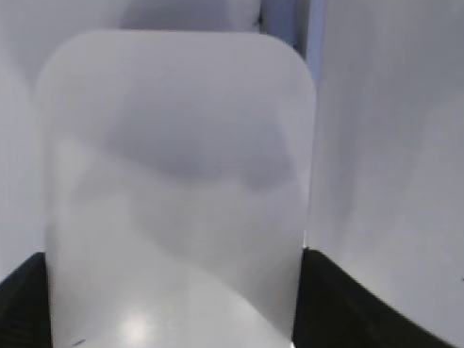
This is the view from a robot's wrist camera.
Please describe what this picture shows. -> A blurry close-up shows a pale, rounded-cornered object filling much of the view, with dark shapes at the lower left and right edges and a plain greyish surface behind it.
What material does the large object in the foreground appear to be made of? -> Possibly smooth plastic, though blurred
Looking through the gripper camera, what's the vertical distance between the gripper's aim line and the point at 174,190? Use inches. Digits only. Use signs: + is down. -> -1.1
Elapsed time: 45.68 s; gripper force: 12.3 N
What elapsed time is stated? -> 45.68 s
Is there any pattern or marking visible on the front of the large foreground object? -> No clear pattern, only soft shading
